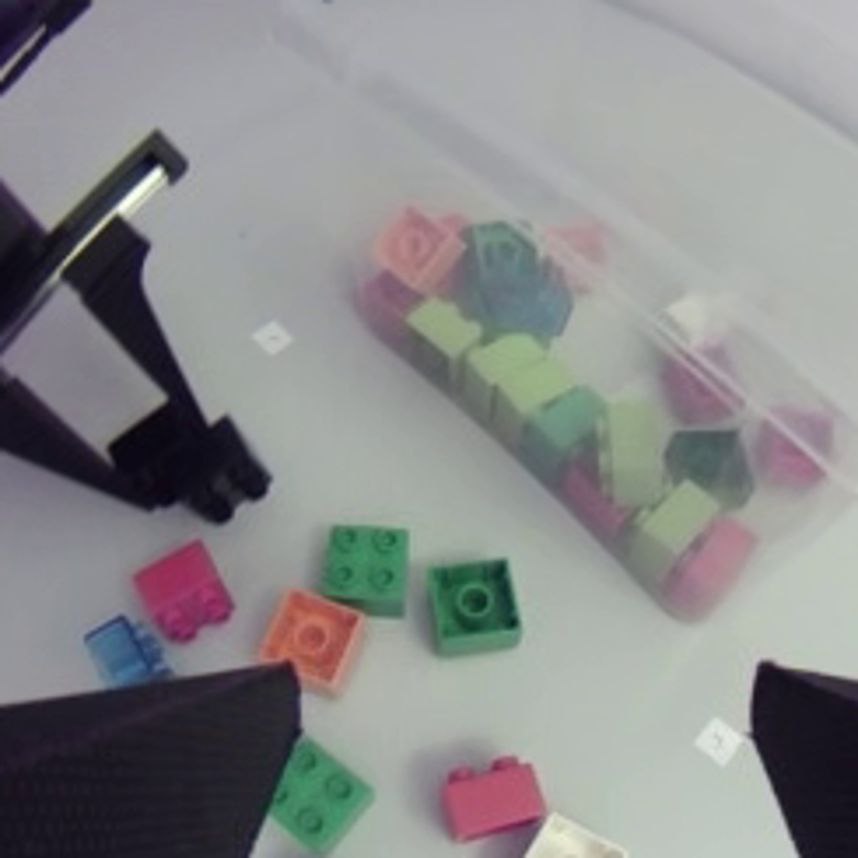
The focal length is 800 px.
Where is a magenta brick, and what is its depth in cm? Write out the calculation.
Position in the image: (492, 800)
Opposite edges: (446, 809), (538, 784)
Apparent span = √((538 − 446)² + (809 − 784)²) = 95 px
Actual span ≈ 3.2 cm
Depth = focal length × actual span / apparent span = 800 × 3.2 / 95 = 26.9 cm
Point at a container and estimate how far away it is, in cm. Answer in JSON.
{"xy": [719, 323], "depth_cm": 18.0}
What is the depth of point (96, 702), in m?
0.073
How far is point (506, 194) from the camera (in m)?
0.208
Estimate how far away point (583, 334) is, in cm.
24.9
